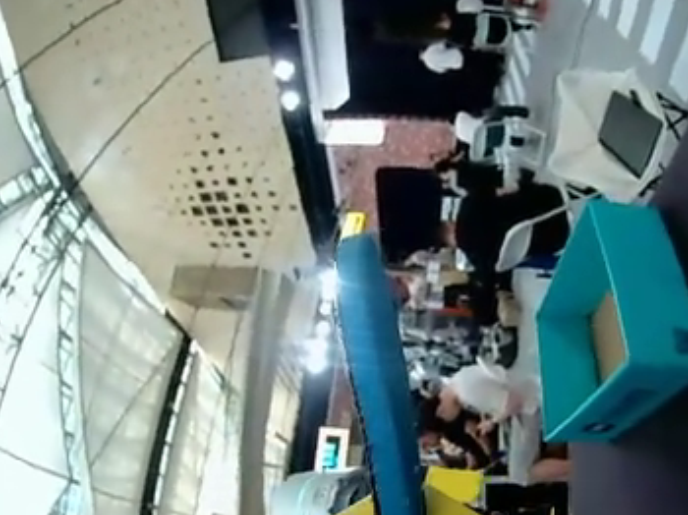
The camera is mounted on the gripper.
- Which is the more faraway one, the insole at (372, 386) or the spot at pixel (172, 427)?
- the spot at pixel (172, 427)
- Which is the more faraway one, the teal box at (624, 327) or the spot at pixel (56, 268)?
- the spot at pixel (56, 268)
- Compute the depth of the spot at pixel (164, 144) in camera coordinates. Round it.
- 5.5m
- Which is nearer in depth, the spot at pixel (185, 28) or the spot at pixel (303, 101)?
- the spot at pixel (185, 28)
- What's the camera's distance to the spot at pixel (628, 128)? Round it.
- 1.3m
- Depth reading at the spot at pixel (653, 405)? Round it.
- 0.5m
